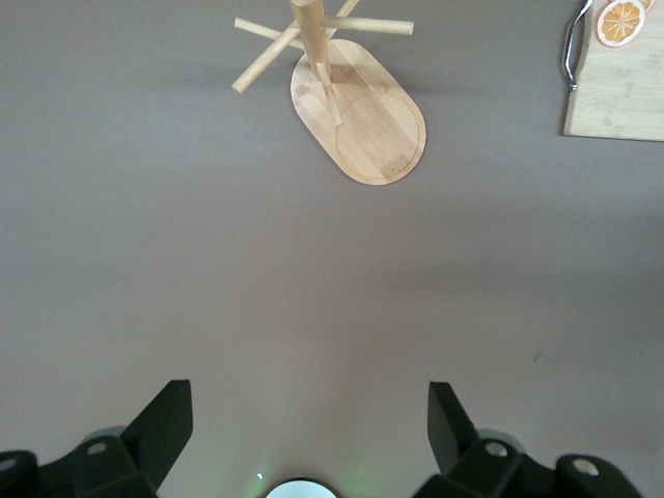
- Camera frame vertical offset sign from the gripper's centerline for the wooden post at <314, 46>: up
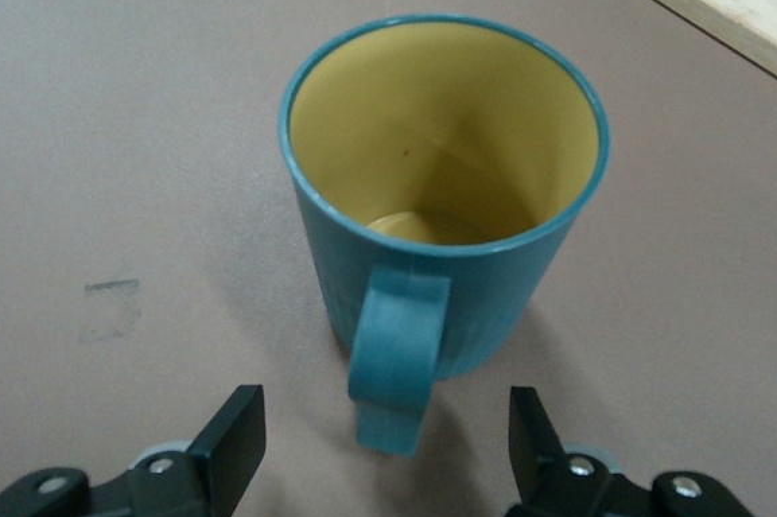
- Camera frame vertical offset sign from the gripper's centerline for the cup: up
